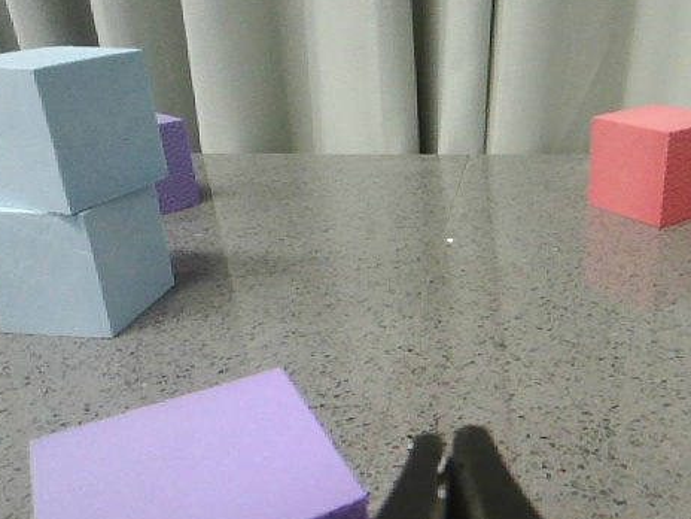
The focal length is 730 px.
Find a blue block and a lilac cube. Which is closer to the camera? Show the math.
Blue block: at (69, 134), depth ≈ 30.8 cm
Lilac cube: at (177, 191), depth ≈ 50.9 cm
Compare the depths: 30.8 < 50.9
Closer to the camera: blue block
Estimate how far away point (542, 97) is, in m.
0.61
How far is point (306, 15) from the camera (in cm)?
61.6
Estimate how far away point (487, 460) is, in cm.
10.2
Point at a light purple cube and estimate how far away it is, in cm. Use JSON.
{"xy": [194, 515], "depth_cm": 14.9}
